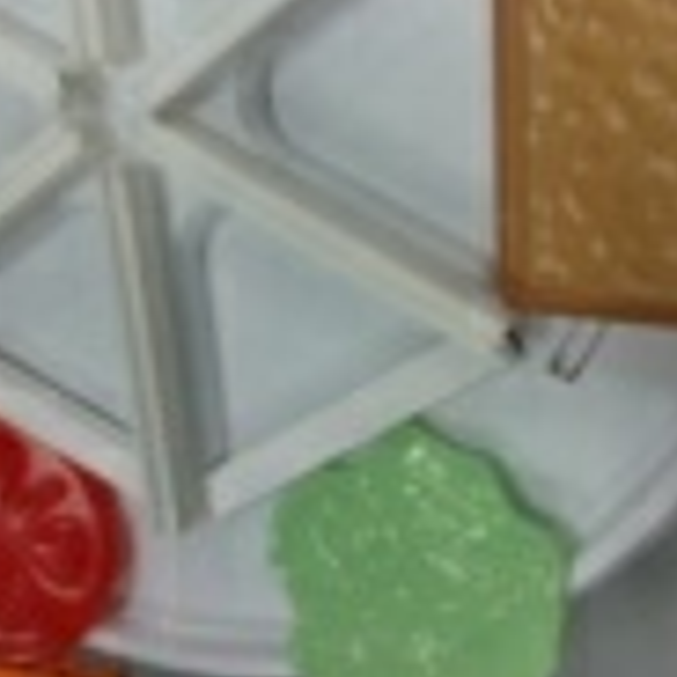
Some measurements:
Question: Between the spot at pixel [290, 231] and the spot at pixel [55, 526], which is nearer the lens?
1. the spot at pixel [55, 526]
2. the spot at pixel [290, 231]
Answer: 2

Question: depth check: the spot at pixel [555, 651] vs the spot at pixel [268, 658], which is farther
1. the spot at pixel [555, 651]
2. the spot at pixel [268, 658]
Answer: 2

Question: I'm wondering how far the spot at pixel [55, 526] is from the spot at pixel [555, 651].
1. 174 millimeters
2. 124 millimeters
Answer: 2

